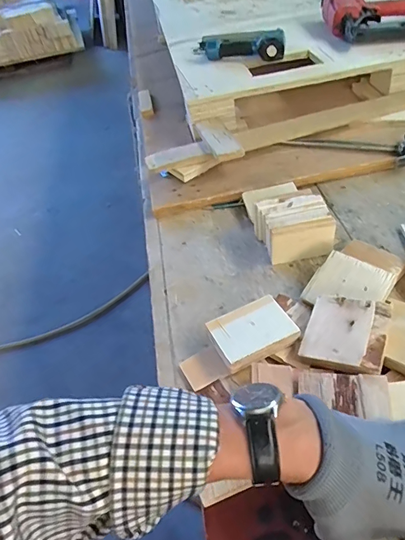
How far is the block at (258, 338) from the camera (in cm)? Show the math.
Edge pixels: (216, 350), (288, 316)
True span ≈ 9.3 cm
Span in the image = √((288 − 216)² + (350 − 316)²) = 80 px
Focal length ≈ 410 px
Distance from the camera = focal length × true span / span in the image = 410 × 9.3 / 80 = 47.7 cm
